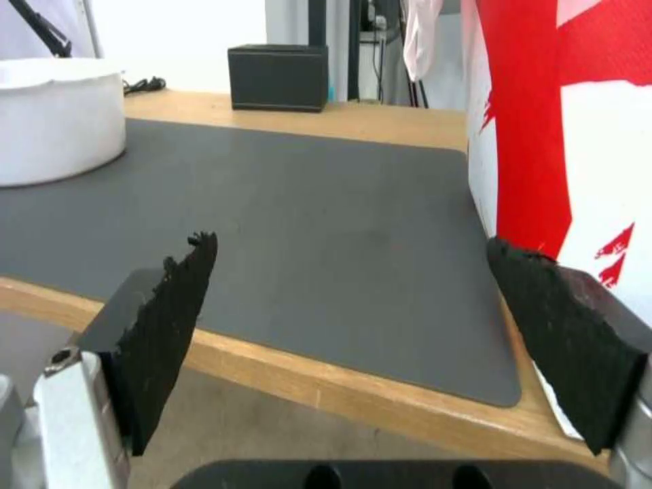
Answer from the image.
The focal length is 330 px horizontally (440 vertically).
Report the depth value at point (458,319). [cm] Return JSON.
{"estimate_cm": 27.9}

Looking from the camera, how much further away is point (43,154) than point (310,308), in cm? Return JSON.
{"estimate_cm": 13.4}

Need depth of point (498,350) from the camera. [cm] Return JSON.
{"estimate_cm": 25.6}

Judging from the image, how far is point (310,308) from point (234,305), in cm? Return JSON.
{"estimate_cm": 6.6}

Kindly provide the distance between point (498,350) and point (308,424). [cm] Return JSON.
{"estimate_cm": 102.0}

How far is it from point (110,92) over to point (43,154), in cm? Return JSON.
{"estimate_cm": 10.0}

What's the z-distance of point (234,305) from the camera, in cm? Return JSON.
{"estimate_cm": 29.3}

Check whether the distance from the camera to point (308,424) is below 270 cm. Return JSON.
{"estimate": true}

